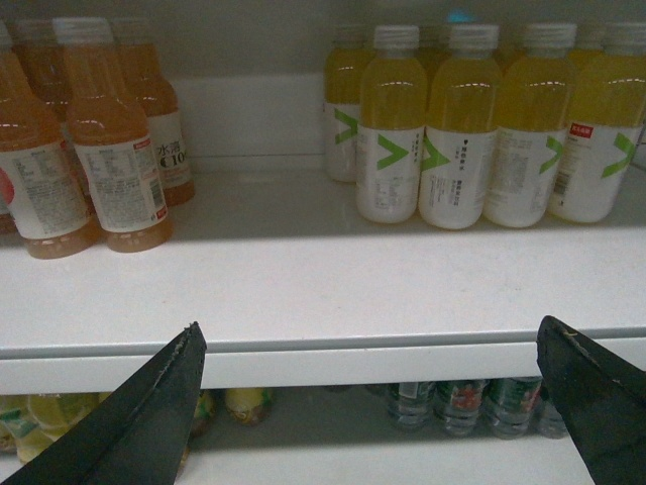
* **the surface at (418, 316) or the surface at (289, 397) nearer camera:** the surface at (418, 316)
* **true distance the surface at (470, 139) to the surface at (418, 316):** 172mm
* **further back: the surface at (593, 438) or the surface at (536, 262):** the surface at (536, 262)
* **the surface at (470, 139) distance from viewpoint:** 364mm
* **true distance the surface at (399, 54) to the surface at (25, 448):** 583mm
* **more distant: the surface at (399, 54) or the surface at (25, 448):** the surface at (25, 448)
* **3D dist the surface at (289, 397) to the surface at (593, 438):** 550mm
